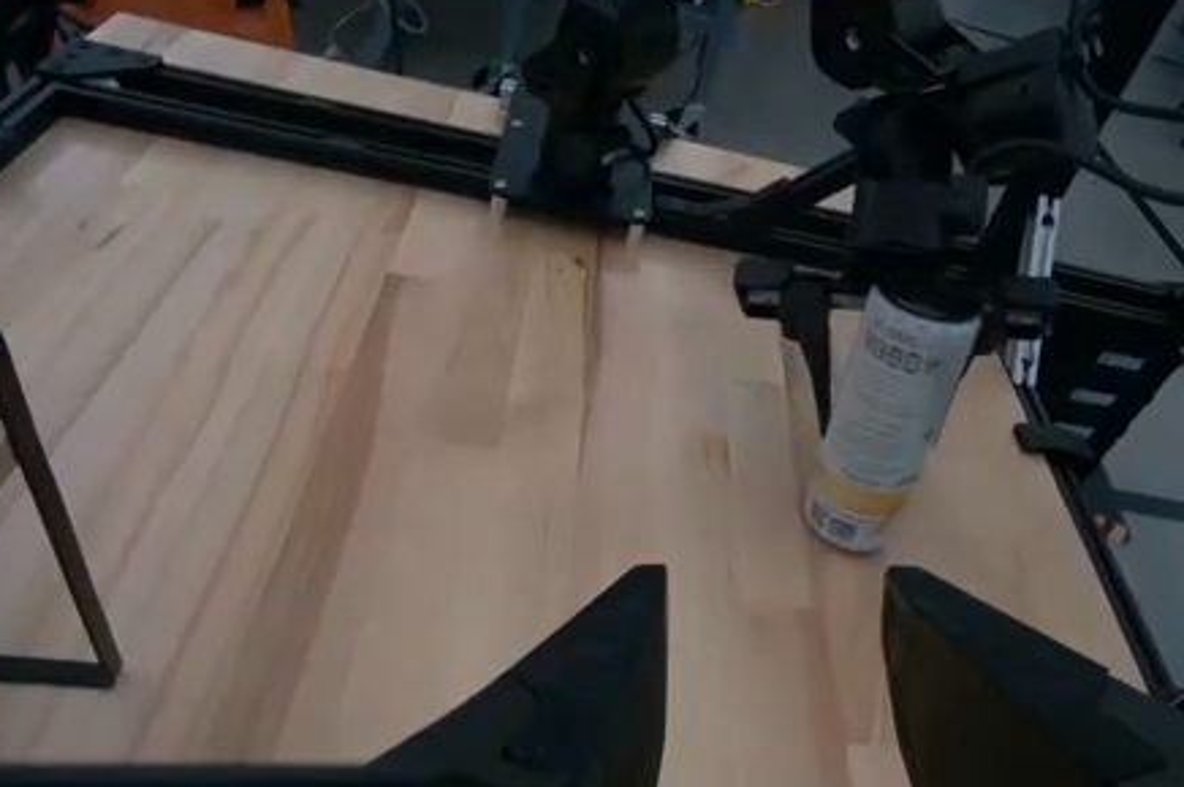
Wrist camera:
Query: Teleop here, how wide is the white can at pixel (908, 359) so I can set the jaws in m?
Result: 0.057
